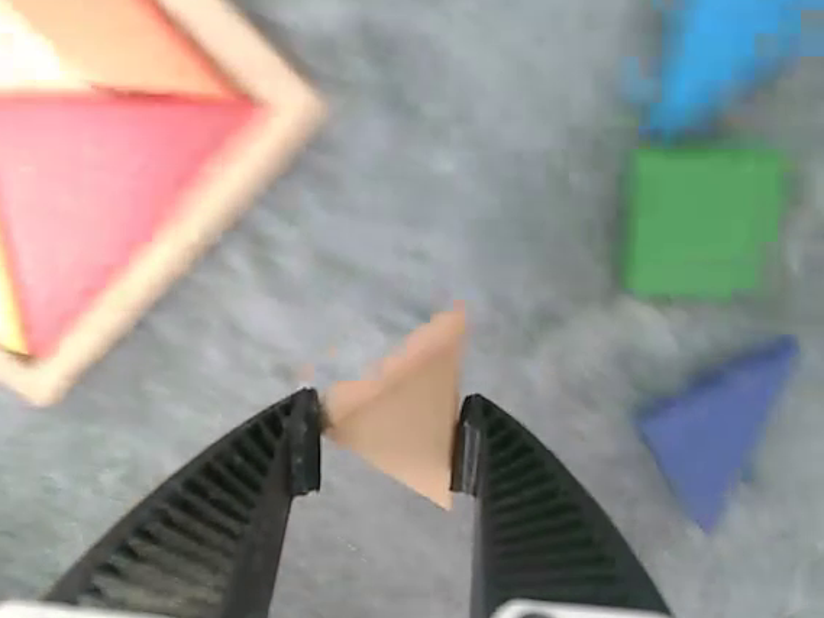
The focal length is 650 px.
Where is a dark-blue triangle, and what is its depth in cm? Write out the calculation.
Position in the image: (716, 420)
Endpoints: (673, 393), (758, 439)
Apparent span = √((758 - 673)² + (439 - 393)²) = 97 px
Physical span ≈ 3.0 cm
Distance from the camera = focal length × physical span / apparent span = 650 × 3.0 / 97 = 20.1 cm
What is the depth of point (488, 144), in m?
0.165
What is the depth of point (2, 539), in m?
0.219
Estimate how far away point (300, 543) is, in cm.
21.9
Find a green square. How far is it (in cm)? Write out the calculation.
Position in the image: (701, 223)
Endpoints: (699, 298), (709, 147)
Apparent span = √((709 - 699)² + (298 - 147)²) = 151 px
Physical span ≈ 3.8 cm
Distance from the camera = focal length × physical span / apparent span = 650 × 3.8 / 151 = 16.4 cm
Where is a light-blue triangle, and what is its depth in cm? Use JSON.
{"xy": [716, 44], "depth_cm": 14.8}
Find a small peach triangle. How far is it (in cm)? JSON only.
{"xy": [404, 400], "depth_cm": 13.1}
